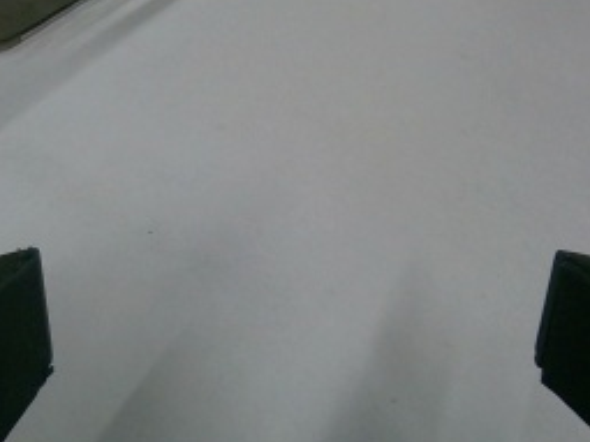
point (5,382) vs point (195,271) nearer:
Point (5,382).
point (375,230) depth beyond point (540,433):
3.2 centimetres.
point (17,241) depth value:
13.7 centimetres.
